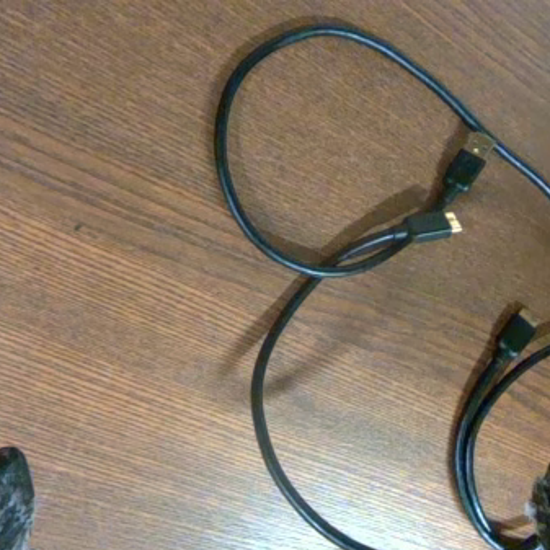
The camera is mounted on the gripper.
Is the bright-tipped plug near (446, 219) beyond where the jaws end up after a 480 millimeters advance along their pointing direction? Write 1 for yes and 0 for no. 0
Exercise: find the lateral displacement from the fingertips to the bright-tipped plug near (446, 219). (in millimeters) Roughly is fine. 80 millimeters right
